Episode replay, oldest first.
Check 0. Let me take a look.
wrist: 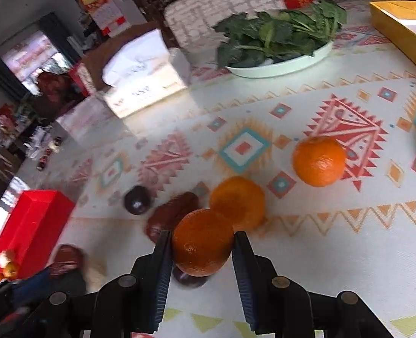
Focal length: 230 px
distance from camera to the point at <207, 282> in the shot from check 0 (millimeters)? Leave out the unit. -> 139
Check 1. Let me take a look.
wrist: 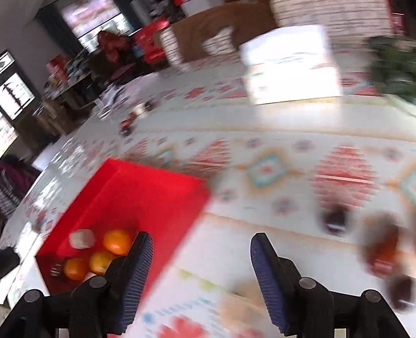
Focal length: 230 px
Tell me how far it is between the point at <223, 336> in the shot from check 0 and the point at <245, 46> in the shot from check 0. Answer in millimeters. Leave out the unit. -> 298
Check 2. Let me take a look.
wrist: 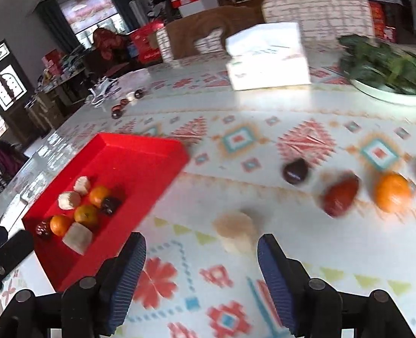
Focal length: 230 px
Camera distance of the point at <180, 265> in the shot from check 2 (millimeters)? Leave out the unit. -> 203
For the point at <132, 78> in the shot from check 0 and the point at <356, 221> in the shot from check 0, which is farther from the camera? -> point at <132, 78> in the shot from check 0
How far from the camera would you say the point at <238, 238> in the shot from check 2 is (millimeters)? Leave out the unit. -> 179
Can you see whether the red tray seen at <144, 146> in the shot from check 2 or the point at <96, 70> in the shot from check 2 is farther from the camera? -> point at <96, 70> in the shot from check 2
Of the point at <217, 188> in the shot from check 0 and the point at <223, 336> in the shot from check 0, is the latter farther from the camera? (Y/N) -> N.
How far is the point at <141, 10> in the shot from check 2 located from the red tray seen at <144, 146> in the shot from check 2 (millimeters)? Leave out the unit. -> 7302
